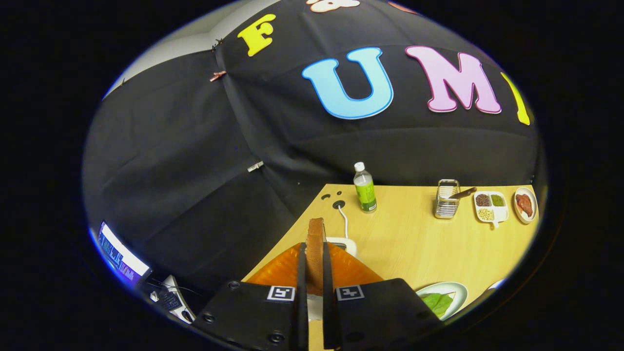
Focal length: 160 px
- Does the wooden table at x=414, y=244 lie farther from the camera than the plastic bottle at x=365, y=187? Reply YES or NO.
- NO
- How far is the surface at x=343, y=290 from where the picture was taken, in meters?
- It's 0.07 meters away.
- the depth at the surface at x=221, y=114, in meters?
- Roughly 0.69 meters.
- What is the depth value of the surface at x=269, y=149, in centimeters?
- It's roughly 86 centimeters from the lens.
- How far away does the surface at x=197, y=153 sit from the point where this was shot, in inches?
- 24 inches, roughly.
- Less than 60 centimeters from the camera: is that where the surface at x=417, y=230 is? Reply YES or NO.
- YES
